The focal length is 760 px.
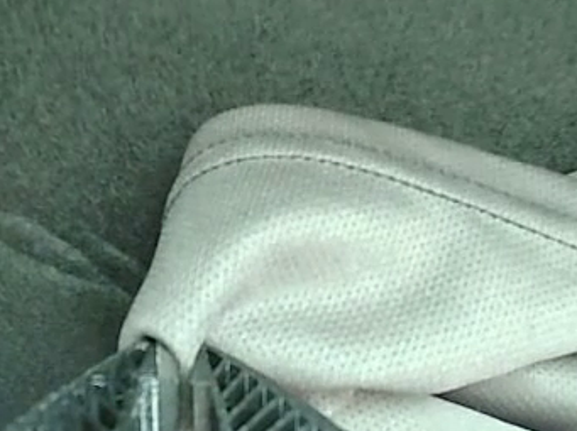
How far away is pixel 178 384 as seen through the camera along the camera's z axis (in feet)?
0.427

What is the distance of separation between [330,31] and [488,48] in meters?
0.040

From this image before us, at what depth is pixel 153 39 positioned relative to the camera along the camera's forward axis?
20.2cm

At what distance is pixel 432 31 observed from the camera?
0.197 m

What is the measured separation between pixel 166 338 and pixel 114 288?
74 mm

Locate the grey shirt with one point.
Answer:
[434, 278]

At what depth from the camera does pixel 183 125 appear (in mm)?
201

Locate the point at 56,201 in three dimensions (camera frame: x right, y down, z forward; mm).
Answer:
(-62, -4, 202)

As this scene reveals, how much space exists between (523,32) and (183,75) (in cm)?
8.7

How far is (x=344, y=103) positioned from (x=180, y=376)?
0.095 metres

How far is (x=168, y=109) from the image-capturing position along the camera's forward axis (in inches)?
7.91

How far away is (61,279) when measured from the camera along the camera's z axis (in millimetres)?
201

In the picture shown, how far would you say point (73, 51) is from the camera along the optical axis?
203 mm

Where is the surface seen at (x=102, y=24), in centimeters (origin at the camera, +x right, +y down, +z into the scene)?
(-4.9, -5.1, 20.3)

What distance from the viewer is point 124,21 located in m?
0.202
